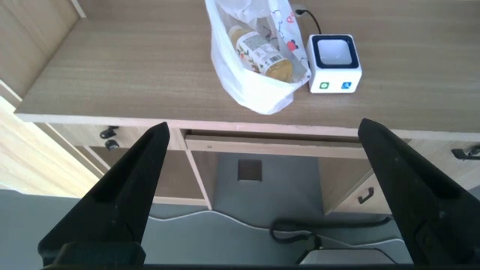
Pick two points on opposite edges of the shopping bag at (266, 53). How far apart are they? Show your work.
Actual span ≈ 19.3 cm
Opposite edges: (211, 60), (305, 49)
Span in the image = √((305 - 211)² + (60 - 49)²) = 95 px
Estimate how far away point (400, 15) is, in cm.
68.4
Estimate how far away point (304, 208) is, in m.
1.12
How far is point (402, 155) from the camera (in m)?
0.10
